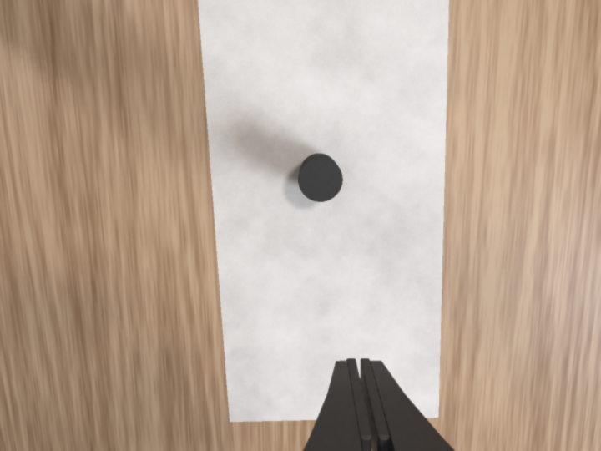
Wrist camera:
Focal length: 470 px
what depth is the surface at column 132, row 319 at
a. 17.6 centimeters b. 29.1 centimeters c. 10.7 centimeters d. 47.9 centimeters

d

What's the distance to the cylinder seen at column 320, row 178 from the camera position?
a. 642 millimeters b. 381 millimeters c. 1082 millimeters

b

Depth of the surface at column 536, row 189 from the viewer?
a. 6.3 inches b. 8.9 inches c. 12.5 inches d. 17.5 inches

d

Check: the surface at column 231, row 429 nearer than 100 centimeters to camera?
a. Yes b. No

a

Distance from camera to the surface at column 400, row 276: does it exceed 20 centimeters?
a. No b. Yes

b

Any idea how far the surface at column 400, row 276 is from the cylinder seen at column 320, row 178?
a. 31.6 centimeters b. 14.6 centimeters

b

